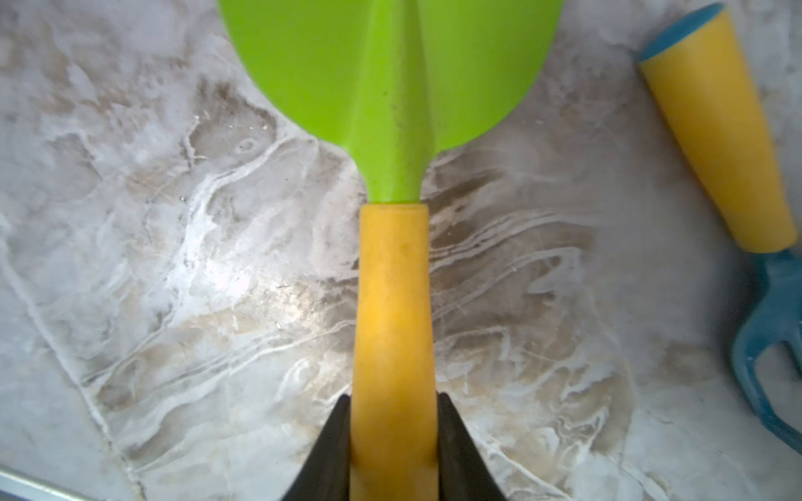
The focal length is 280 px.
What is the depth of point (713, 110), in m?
0.110
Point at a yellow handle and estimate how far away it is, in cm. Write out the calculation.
Position in the image: (394, 401)
Edge pixels: (354, 352), (433, 352)
Size in the image = 433 − 354 = 79 px
Real size ≈ 2.1 cm
Depth = focal length × real size / size in the image = 280 × 2.1 / 79 = 7.4 cm
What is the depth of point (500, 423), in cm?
14.7
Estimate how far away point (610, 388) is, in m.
0.148
